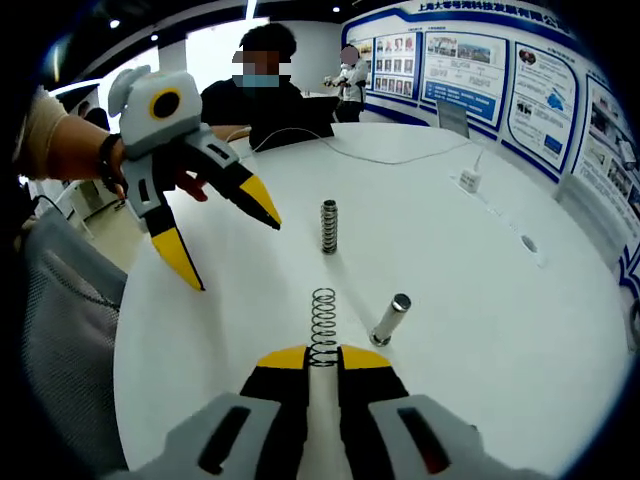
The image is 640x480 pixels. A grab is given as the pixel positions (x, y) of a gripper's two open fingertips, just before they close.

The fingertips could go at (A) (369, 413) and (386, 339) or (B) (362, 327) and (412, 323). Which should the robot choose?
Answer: B

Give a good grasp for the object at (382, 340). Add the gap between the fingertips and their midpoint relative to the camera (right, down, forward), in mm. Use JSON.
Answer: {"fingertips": [[387, 303], [392, 347]], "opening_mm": 34, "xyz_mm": [45, 53, 132]}

